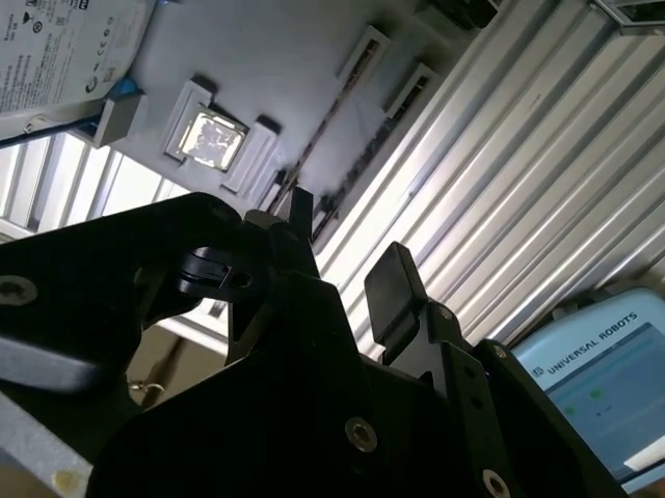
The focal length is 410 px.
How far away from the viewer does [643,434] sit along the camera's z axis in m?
0.379

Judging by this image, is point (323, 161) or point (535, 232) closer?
point (323, 161)

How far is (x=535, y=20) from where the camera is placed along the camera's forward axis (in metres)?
0.249

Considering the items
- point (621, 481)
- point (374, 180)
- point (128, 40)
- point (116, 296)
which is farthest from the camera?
point (621, 481)

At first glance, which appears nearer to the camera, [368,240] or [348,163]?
[348,163]

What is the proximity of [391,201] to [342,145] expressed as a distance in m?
0.058

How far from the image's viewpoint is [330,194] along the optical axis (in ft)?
0.971

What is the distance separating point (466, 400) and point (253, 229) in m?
0.066

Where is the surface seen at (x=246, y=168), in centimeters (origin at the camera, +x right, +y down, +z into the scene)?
(-5.9, -5.5, 28.3)

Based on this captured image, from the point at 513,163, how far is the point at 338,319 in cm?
25.3

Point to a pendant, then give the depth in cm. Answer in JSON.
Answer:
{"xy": [591, 383], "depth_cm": 35.0}

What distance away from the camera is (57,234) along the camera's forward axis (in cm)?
7.8

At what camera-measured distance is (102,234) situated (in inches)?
3.28

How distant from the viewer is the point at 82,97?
0.222 m

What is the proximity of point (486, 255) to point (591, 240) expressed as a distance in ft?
0.267

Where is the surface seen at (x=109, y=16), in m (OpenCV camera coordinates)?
(-0.112, -0.117, 0.205)

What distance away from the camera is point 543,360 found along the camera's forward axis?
1.104 feet

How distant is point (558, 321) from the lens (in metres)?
0.327

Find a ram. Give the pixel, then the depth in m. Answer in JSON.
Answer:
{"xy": [321, 125], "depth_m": 0.274}
